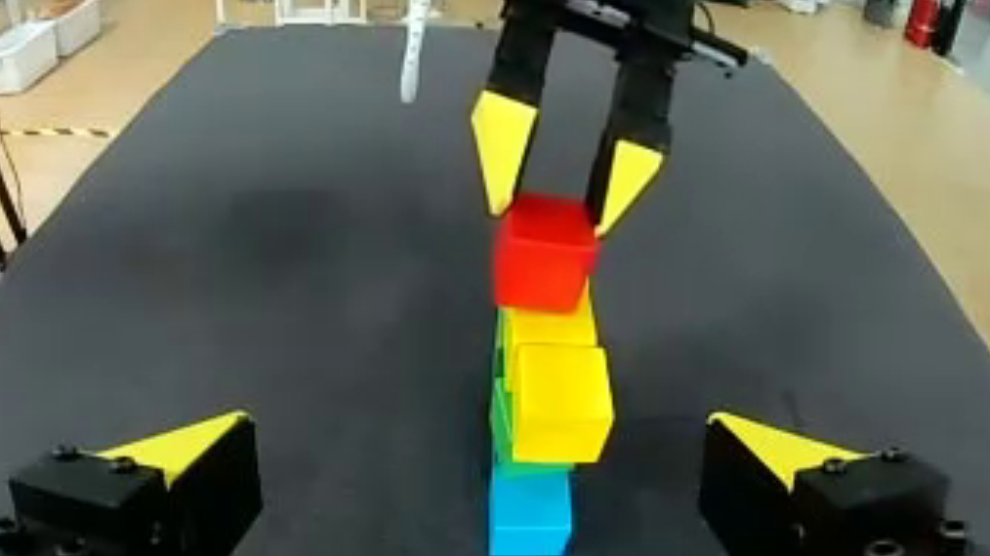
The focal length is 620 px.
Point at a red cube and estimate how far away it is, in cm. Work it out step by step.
Pixel: (543, 250)
Edges: (540, 313), (549, 196)
Size in the image = √((549 − 540)² + (313 − 196)²) = 117 px
Actual size ≈ 4.3 cm
Distance from the camera = focal length × actual size / size in the image = 620 × 4.3 / 117 = 22.8 cm
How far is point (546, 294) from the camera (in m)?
0.217
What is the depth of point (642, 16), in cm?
23.1
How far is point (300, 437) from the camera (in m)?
0.265
